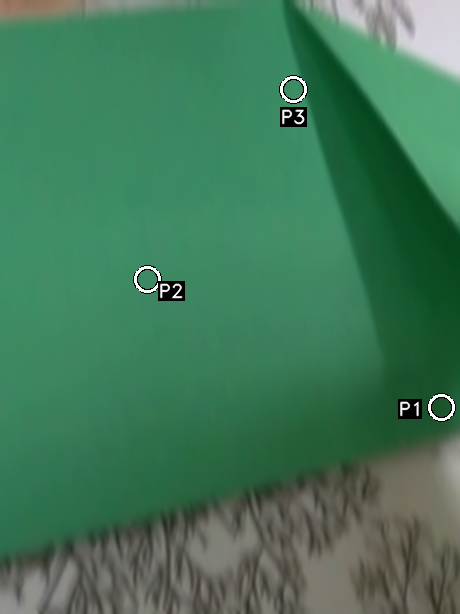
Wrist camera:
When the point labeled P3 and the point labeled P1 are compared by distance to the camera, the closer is the point labeled P1.
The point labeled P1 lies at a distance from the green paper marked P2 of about 0.050 m.
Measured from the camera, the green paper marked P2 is 0.112 m away.
